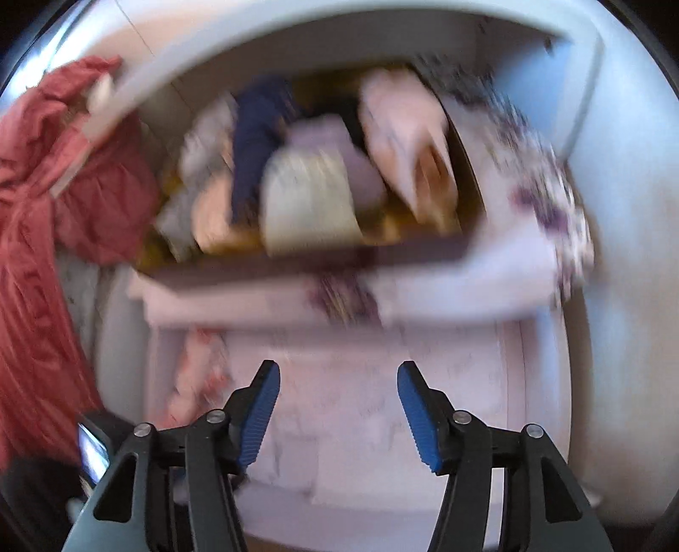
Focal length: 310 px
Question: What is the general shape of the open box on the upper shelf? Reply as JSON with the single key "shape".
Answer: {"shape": "rectangular"}

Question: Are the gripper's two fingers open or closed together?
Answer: The gripper's two fingers are open, with a gap between them.

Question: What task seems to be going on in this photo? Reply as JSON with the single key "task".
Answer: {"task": "organizing rolled or folded cloth items on a shelf"}

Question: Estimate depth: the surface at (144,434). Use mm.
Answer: 57

